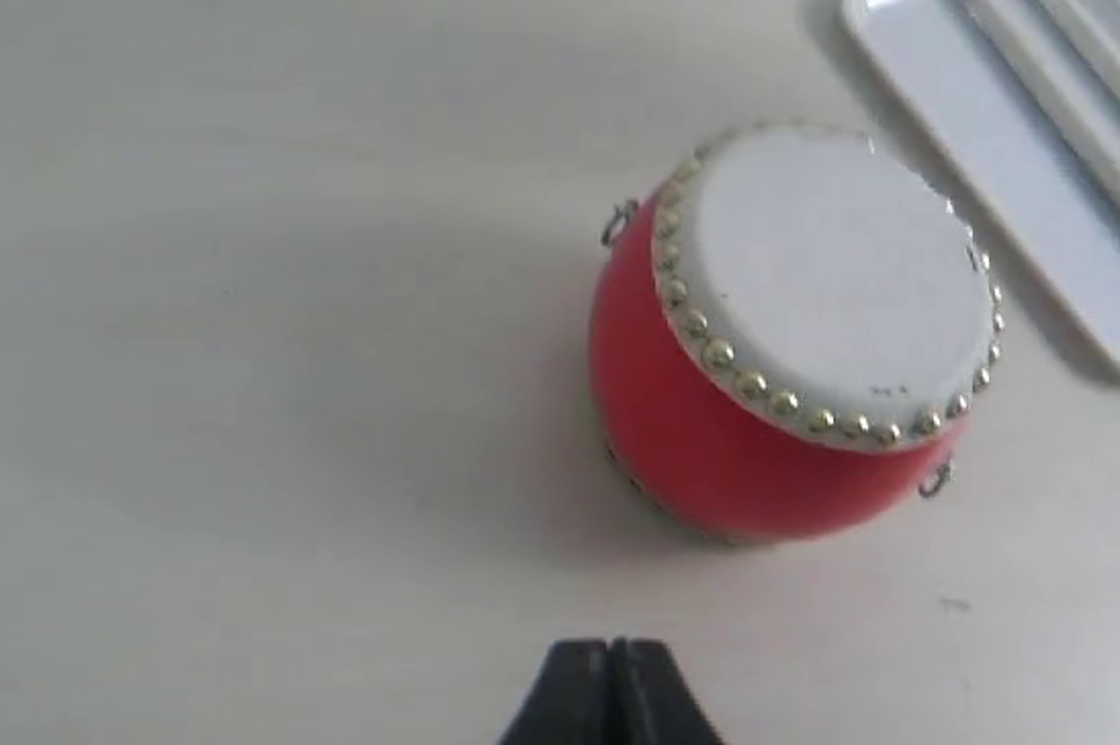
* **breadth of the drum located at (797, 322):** 13.4 cm
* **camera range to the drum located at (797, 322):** 30.7 cm
